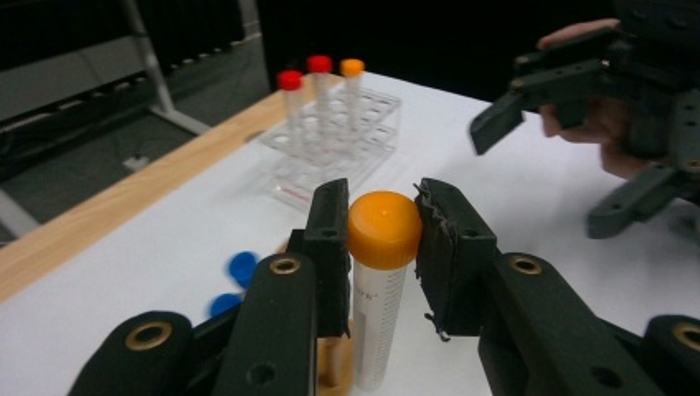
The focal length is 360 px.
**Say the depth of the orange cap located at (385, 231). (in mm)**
92 mm

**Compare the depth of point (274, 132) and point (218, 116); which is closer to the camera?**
Point (274, 132)

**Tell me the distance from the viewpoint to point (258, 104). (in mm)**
602 mm

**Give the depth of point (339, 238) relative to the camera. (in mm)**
77 mm

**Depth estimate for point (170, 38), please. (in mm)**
2122 mm

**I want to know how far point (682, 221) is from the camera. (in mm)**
365 mm

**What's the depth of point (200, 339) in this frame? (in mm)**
61 mm

